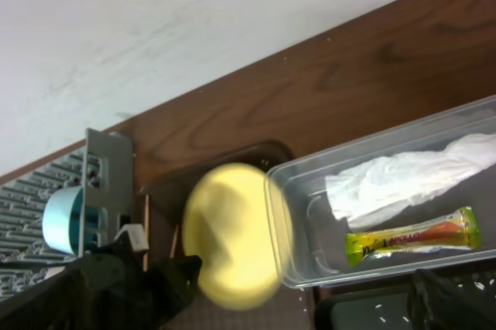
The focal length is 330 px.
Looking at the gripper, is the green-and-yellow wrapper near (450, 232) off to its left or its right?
right
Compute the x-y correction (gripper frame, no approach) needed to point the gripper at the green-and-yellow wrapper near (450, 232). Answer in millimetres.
215 millimetres to the right, 121 millimetres down
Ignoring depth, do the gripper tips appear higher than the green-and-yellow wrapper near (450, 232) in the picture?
no
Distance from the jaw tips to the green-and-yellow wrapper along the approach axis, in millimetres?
roughly 213 millimetres
